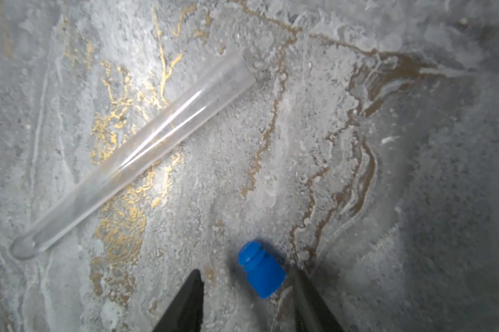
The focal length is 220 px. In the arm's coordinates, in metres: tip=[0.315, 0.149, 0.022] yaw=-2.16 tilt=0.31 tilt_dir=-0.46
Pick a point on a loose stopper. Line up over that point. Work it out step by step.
Loose stopper: at (262, 270)
Spot straight below the gripper: (252, 275)
Gap right in the picture ≈ 0.004 m
Gap up in the picture ≈ 0.003 m
Picture right, in the arm's axes = (cos(yaw), sin(yaw)) = (cos(-2.16), sin(-2.16)) = (-0.556, -0.831)
Picture up, in the arm's axes = (-sin(yaw), cos(yaw)) = (0.831, -0.556)
Move = gap right × picture right + gap up × picture up = 0.004 × (-0.556, -0.831) + 0.003 × (0.831, -0.556) = (0.000, -0.005) m
New position = tip + move = (0.315, 0.149) + (0.000, -0.005) = (0.315, 0.144) m
Distance to move = √(0.000² + (-0.005)²) = 0.005 m
Lined up to begin with (within 0.02 m)? 0.005 < 0.02, so yes
